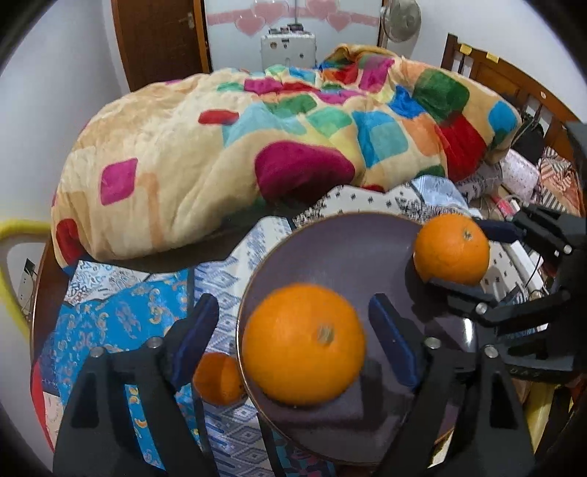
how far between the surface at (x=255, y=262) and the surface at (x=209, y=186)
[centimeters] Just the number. 16.7
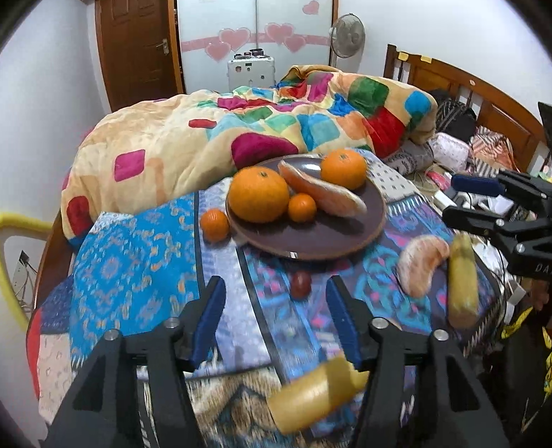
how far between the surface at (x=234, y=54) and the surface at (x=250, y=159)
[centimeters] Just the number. 172.5
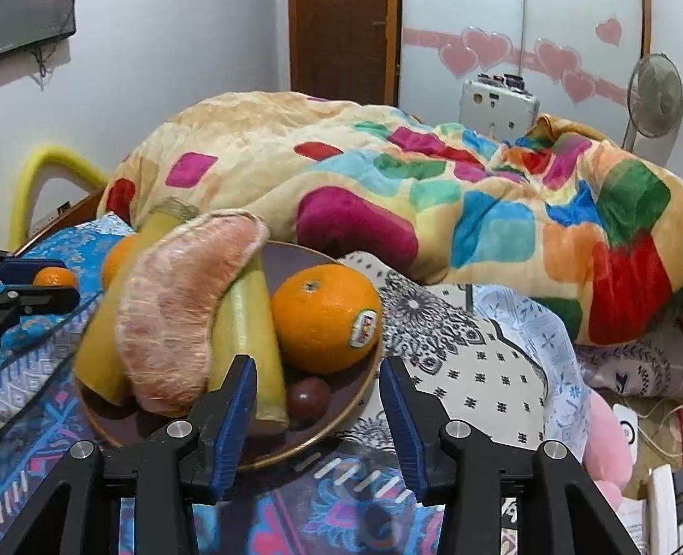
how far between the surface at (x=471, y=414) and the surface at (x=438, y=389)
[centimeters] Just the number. 2.4
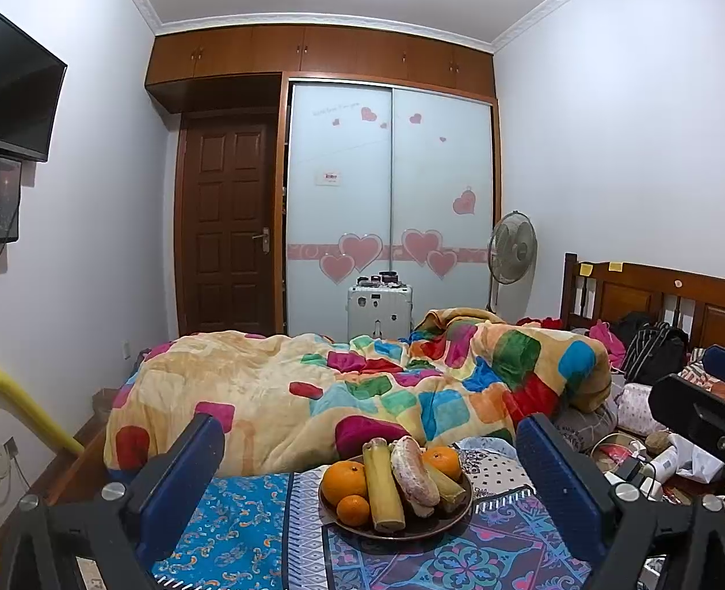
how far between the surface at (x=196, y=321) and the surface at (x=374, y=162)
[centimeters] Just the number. 188.0
